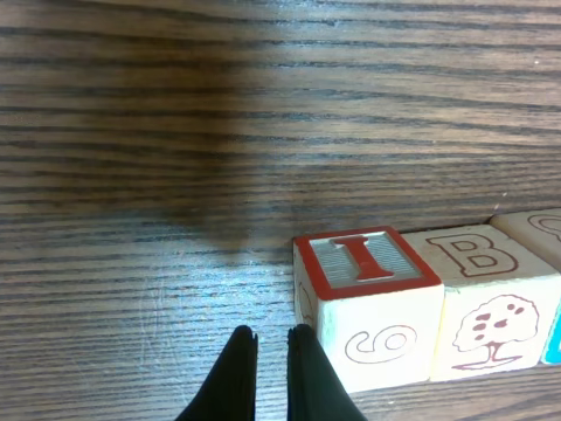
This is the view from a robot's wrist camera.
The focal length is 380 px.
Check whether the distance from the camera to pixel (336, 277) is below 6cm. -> no
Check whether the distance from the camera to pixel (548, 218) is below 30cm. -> yes
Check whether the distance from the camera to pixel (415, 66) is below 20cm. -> yes
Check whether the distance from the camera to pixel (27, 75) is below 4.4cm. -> no
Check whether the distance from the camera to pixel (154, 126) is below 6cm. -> no
